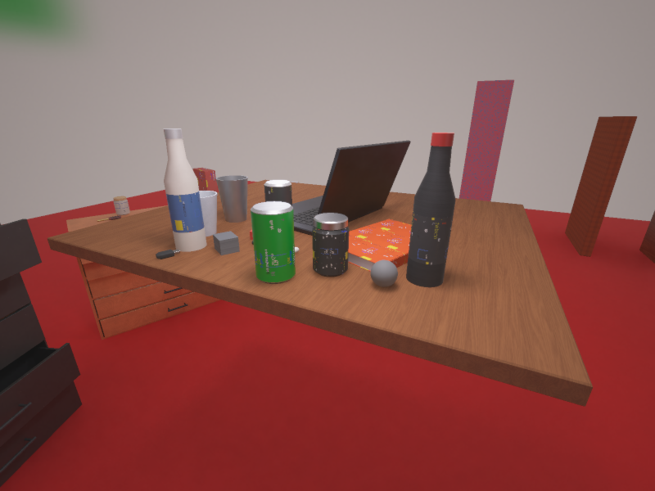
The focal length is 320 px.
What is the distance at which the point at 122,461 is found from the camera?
1139 mm

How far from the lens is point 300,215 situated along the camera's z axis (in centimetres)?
84.0

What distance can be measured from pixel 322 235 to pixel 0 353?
1296 mm

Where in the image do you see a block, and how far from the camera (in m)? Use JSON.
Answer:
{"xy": [226, 243], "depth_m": 0.623}

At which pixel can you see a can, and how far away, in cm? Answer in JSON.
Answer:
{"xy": [273, 241], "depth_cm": 48.8}

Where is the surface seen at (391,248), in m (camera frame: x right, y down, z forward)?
(0.122, 0.005, 0.610)

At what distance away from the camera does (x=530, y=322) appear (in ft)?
1.387

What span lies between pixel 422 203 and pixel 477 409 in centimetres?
125.9

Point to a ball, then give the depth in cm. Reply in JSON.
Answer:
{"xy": [384, 273], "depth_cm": 48.7}

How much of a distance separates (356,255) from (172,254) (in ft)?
1.154

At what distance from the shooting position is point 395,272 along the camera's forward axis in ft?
1.621

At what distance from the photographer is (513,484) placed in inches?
42.27

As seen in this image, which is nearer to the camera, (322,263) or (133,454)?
(322,263)

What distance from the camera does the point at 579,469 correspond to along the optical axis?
1122 mm

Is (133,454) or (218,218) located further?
(133,454)

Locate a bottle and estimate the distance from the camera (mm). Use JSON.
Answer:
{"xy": [432, 217], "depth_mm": 469}

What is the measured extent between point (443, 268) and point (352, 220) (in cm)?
36.9

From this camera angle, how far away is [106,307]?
5.642 feet

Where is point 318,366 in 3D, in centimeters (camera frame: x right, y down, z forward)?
(-4.7, 59.6, 158.4)

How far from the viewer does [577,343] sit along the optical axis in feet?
5.762

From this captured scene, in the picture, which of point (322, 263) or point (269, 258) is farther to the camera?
point (322, 263)
